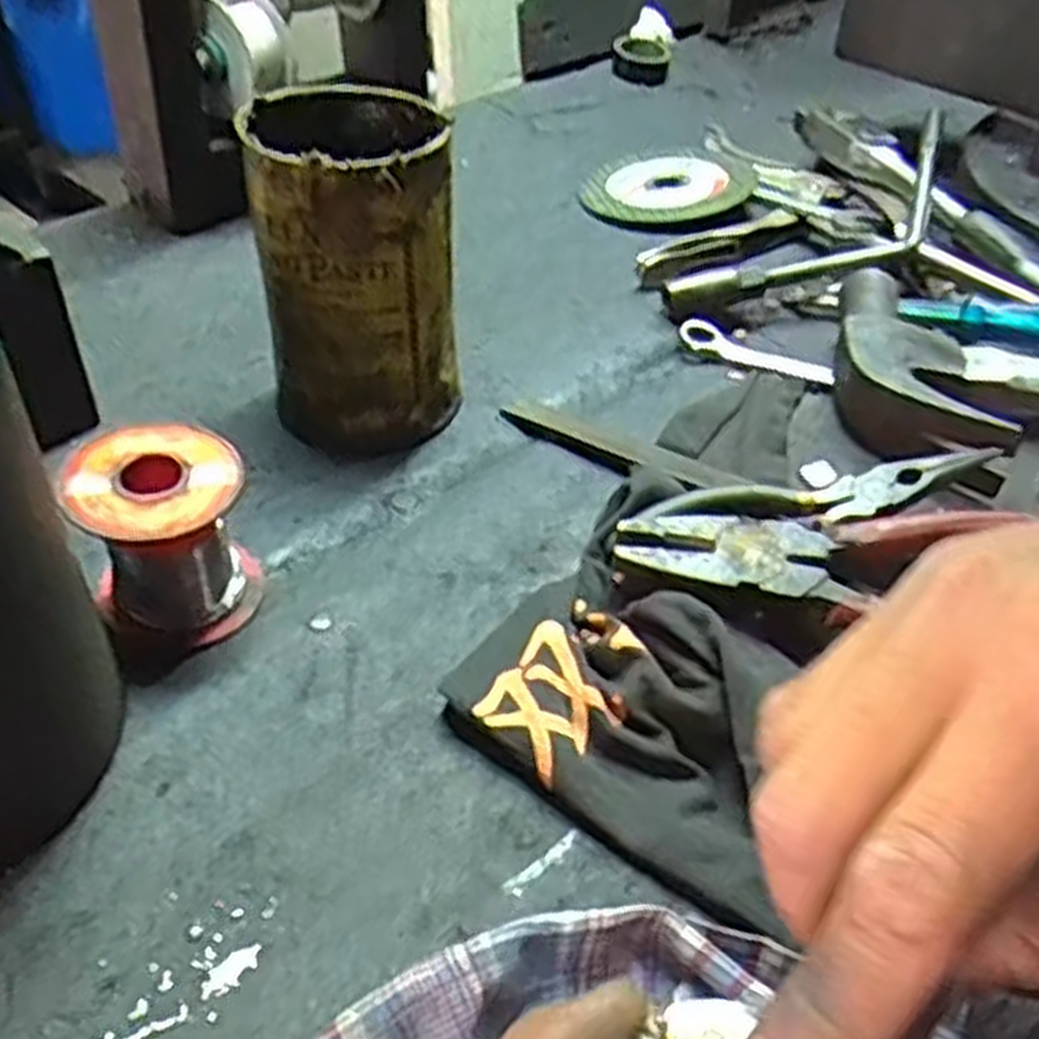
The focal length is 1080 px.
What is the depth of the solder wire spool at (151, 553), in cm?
35.0
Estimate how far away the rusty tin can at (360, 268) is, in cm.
42.0
